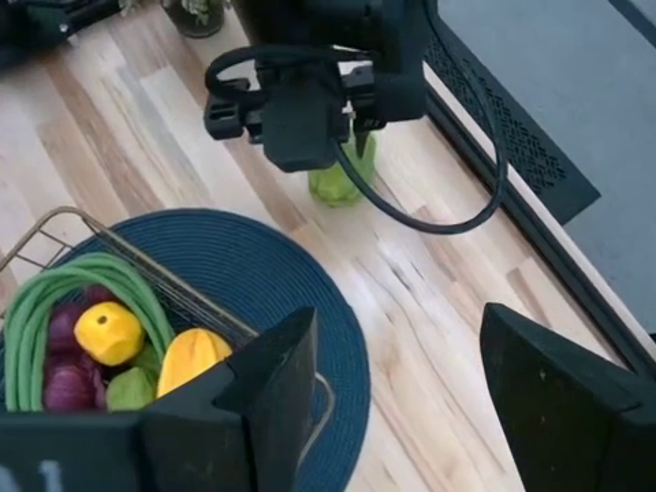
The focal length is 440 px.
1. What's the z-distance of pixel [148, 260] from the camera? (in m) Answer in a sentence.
Its depth is about 0.365 meters.
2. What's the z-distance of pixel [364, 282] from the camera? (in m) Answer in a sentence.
Its depth is about 0.488 meters.
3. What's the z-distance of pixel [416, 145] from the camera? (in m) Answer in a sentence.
Its depth is about 0.534 meters.
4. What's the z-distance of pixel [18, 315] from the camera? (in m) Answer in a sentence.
Its depth is about 0.386 meters.
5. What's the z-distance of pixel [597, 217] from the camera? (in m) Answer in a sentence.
Its depth is about 1.402 meters.
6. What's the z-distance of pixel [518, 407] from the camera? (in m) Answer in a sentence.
Its depth is about 0.085 meters.
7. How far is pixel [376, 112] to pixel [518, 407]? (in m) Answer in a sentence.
The distance is about 0.305 meters.
